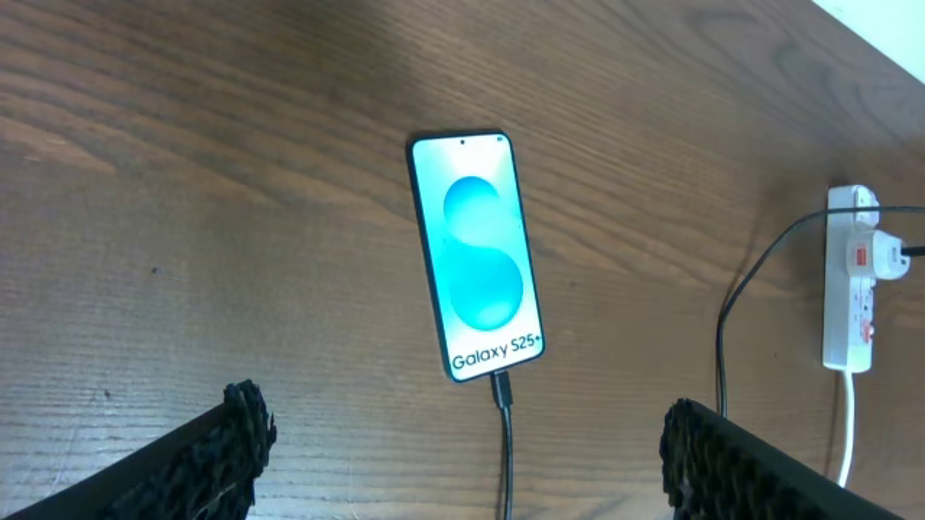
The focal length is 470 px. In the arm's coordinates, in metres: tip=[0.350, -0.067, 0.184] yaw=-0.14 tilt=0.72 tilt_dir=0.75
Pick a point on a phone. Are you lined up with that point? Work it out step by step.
Phone: at (460, 161)
Going straight down, the gripper lands at: (299, 342)
Offset right in the image: about 0.094 m
Offset up in the image: about 0.114 m
Image right, in the arm's axes = (cos(yaw), sin(yaw)) = (cos(-0.14), sin(-0.14)) = (0.990, -0.140)
Image up, in the arm's axes = (-sin(yaw), cos(yaw)) = (0.140, 0.990)
Move = offset right * image right + offset up * image up = 0.094 * (0.990, -0.140) + 0.114 * (0.140, 0.990) = (0.109, 0.100) m
Goal = tip + move = (0.350, -0.067) + (0.109, 0.100) = (0.459, 0.033) m
Length of the move = sqrt(0.109^2 + 0.100^2) = 0.148 m
Lined up (within 0.02 m)? 0.148 >= 0.02, so no
